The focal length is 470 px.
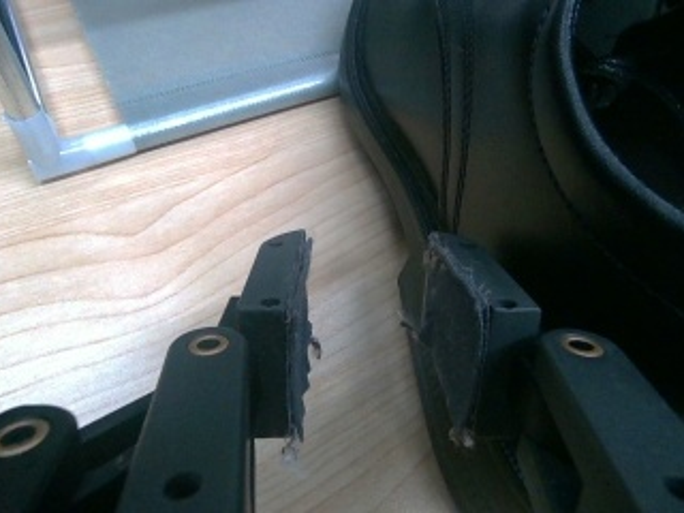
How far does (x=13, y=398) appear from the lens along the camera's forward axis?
0.124 m

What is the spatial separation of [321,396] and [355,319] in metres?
0.027

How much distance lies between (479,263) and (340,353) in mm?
68

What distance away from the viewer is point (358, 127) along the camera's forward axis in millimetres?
174

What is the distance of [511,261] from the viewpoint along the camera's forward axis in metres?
0.091

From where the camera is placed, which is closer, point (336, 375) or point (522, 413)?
point (522, 413)

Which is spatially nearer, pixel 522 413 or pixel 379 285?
pixel 522 413

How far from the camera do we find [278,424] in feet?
0.261

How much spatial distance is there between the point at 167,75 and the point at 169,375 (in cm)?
17.2

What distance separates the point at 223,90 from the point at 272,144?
1.27 inches

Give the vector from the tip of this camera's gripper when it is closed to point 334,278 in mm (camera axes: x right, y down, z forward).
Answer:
(-8, 0, 42)

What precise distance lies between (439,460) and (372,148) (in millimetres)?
101

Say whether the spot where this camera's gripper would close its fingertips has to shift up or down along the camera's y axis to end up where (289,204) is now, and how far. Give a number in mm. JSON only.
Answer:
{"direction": "up", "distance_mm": 27}

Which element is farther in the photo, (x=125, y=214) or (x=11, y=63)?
(x=125, y=214)

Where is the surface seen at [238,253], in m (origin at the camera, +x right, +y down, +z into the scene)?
(-0.035, -0.001, 0.157)

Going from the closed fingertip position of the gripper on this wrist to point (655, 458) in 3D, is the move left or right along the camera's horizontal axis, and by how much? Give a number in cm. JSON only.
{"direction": "right", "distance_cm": 2.7}

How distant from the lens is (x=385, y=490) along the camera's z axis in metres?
0.122

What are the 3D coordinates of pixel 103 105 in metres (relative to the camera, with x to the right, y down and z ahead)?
(-0.100, -0.063, 0.190)

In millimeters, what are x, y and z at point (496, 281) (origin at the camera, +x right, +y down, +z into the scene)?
(26, 4, 81)

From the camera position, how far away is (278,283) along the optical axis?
8.4 cm

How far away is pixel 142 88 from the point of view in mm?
191

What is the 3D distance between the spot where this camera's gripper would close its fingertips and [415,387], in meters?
0.043

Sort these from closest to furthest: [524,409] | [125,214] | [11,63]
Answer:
[524,409] → [11,63] → [125,214]

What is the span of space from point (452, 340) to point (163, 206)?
0.397 feet

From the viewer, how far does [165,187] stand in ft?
0.556

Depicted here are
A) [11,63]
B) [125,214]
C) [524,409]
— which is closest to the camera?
[524,409]

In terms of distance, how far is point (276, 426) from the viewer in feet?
0.262
